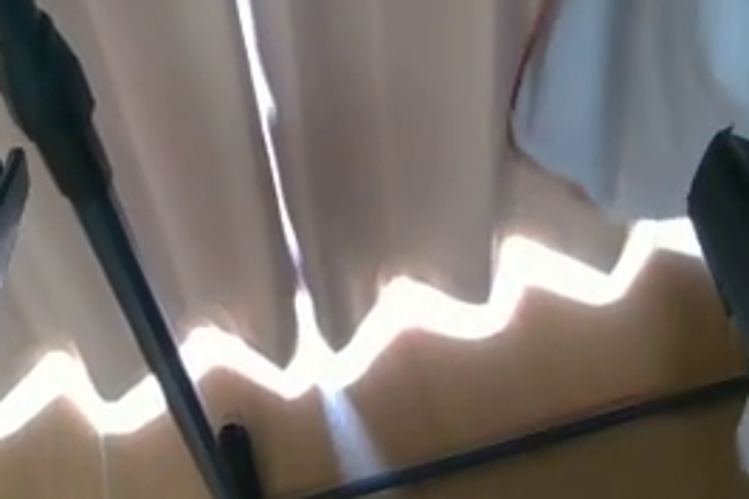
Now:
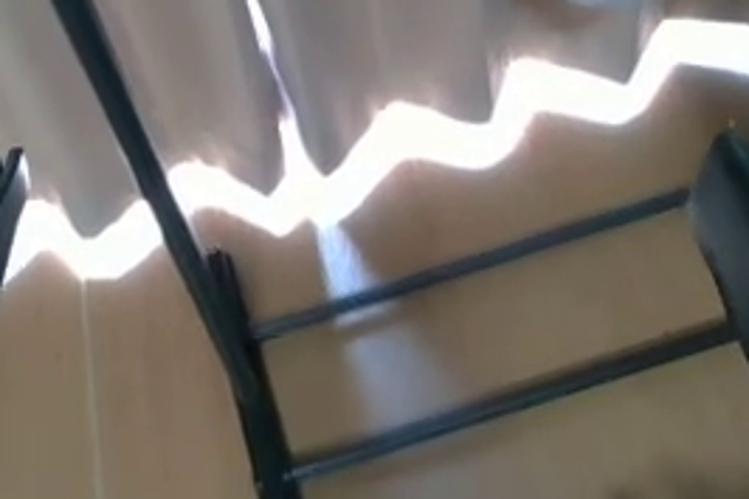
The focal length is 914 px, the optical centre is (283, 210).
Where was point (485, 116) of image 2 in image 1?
[484, 296]
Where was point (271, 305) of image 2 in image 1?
[284, 485]
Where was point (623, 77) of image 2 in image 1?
[609, 267]
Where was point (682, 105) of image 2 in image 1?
[665, 303]
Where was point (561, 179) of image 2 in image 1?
[553, 369]
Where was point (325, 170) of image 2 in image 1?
[335, 347]
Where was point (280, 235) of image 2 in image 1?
[292, 413]
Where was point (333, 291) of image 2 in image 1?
[344, 476]
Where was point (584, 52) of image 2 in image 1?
[576, 240]
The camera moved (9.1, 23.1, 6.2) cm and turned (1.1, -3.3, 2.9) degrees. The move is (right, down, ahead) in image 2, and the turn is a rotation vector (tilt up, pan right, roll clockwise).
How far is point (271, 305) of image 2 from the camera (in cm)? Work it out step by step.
Match in image 1: (284, 485)
Lens distortion: small
Without the rotation = (284, 485) rotated by (-1.1, 3.3, -2.9) degrees = (351, 503)
Parallax in y = 503 - 305 = 198 px
Pixels from centre = 503 - 210 = 293 px
Depth = (focal length * move down - pixels from centre * move ahead) / parallax = (914 * 23.1 - 293 * 6.2) / 198 = (21113.4 - 1816.6) / 198 = 19296.8 / 198 = 97.5 cm
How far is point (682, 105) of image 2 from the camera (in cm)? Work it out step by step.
Match in image 1: (665, 303)
Lens distortion: small
Without the rotation = (665, 303) rotated by (-1.1, 3.3, -2.9) degrees = (734, 302)
Parallax in y = 302 - 105 = 197 px
Pixels from centre = 302 - 210 = 92 px
Depth = (focal length * move down - pixels from centre * move ahead) / parallax = (914 * 23.1 - 92 * 6.2) / 197 = (21113.4 - 570.4) / 197 = 20543 / 197 = 104.3 cm
